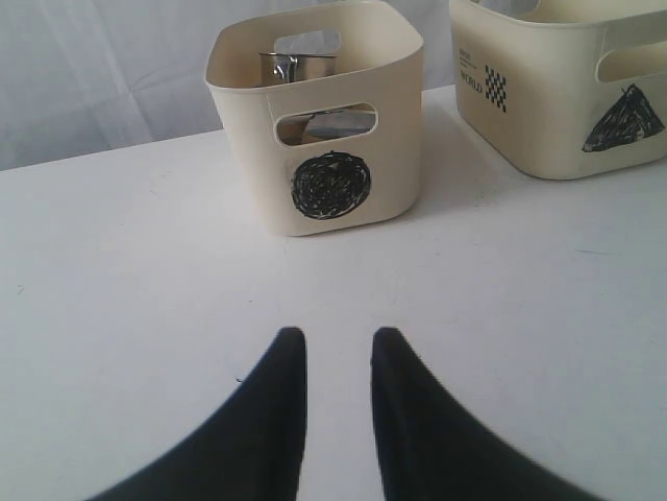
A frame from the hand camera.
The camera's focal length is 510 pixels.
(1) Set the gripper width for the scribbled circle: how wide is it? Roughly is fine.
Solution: 72 mm
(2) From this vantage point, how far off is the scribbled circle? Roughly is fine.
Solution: 455 mm
